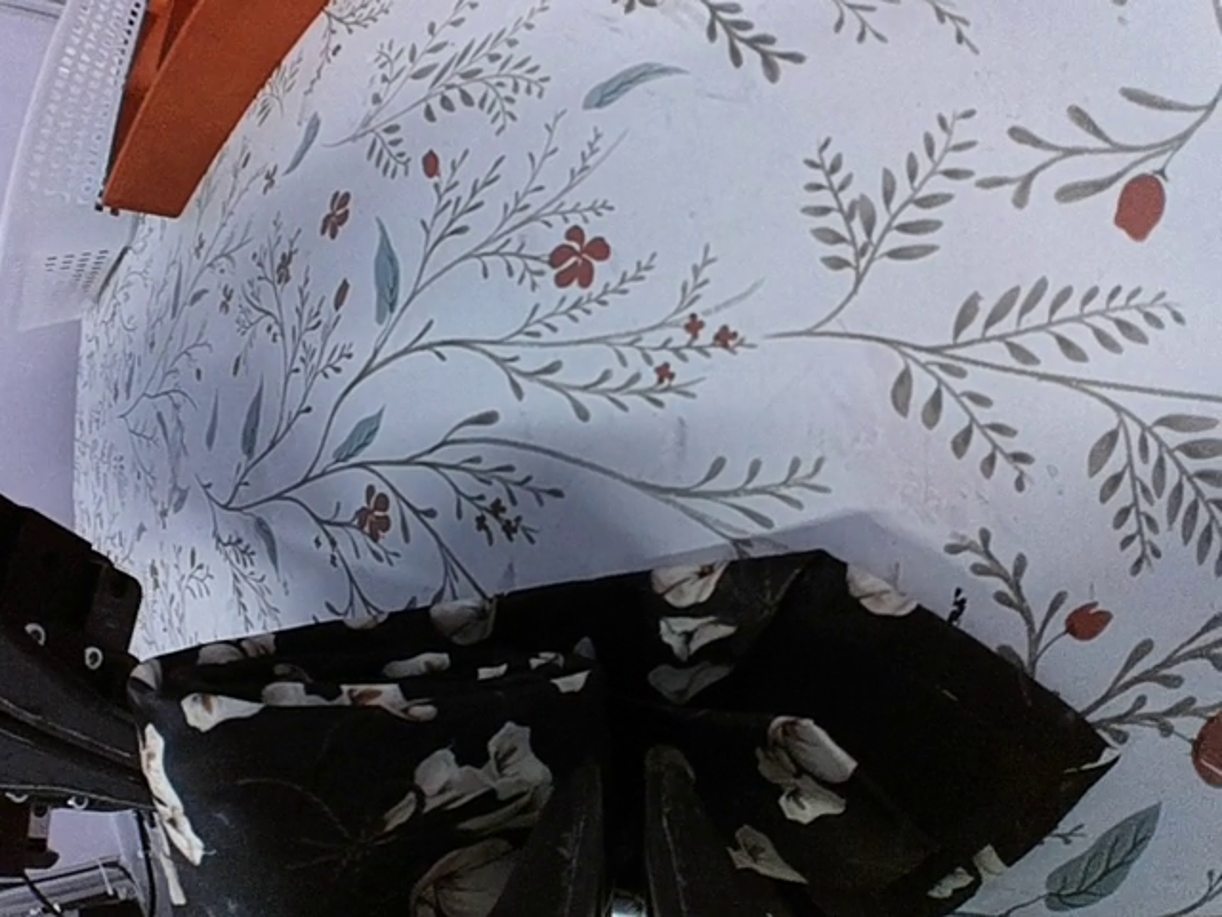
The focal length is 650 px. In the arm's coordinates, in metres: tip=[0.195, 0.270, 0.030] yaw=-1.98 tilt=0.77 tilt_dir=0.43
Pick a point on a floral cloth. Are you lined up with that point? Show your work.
Floral cloth: at (337, 768)
Where the gripper would land if lowered straight down: (690, 744)
Offset right in the picture: about -0.018 m
Offset up in the picture: about 0.011 m (as if seen from straight overhead; perspective puts the point's pixel below the landing spot)
Picture right, in the arm's axes = (cos(yaw), sin(yaw)) = (cos(-1.98), sin(-1.98)) = (-0.398, -0.917)
Picture up, in the arm's axes = (-sin(yaw), cos(yaw)) = (0.917, -0.398)
Move = offset right * picture right + offset up * picture up = -0.018 * (-0.398, -0.917) + 0.011 * (0.917, -0.398) = (0.017, 0.012) m
New position = tip + move = (0.195, 0.270) + (0.017, 0.012) = (0.212, 0.282) m
Length of the move = sqrt(0.017^2 + 0.012^2) = 0.021 m
Lined up (within 0.02 m)? 0.021 >= 0.02, so no
